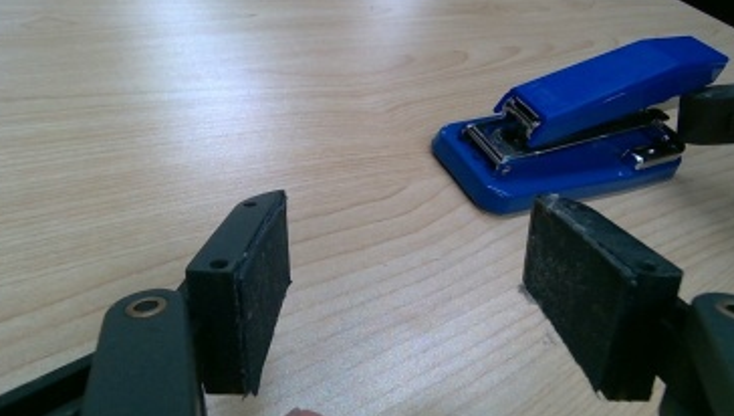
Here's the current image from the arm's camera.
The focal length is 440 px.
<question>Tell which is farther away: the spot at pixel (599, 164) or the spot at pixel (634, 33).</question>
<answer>spot at pixel (634, 33)</answer>
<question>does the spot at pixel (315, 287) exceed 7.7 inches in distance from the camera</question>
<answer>Nope</answer>
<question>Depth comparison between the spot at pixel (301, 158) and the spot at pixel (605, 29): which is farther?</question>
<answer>spot at pixel (605, 29)</answer>
